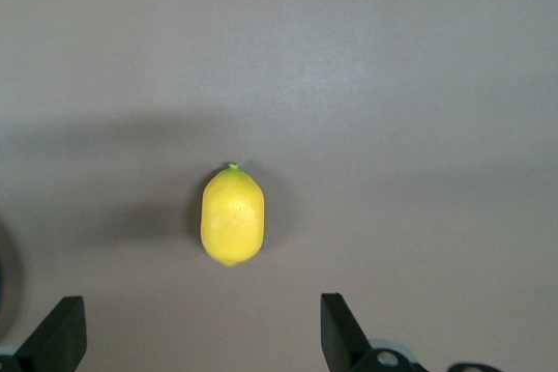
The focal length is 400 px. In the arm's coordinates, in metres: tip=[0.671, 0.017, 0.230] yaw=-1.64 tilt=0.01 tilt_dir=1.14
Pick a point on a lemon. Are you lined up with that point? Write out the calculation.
Lemon: pixel (233, 199)
Spot straight below the gripper: (218, 198)
Error right in the picture ≈ 0.013 m
Error up in the picture ≈ 0.000 m
Picture right, in the arm's axes = (cos(yaw), sin(yaw)) = (cos(-1.64), sin(-1.64)) = (-0.069, -0.998)
Picture up, in the arm's axes = (-sin(yaw), cos(yaw)) = (0.998, -0.069)
Move = error right * picture right + error up * picture up = 0.013 * (-0.069, -0.998) + 0.000 * (0.998, -0.069) = (-0.001, -0.013) m
New position = tip + move = (0.671, 0.017) + (-0.001, -0.013) = (0.670, 0.004) m
Distance to move = sqrt((-0.001)^2 + (-0.013)^2) = 0.013 m
Lined up (within 0.02 m)? 0.013 < 0.02, so yes
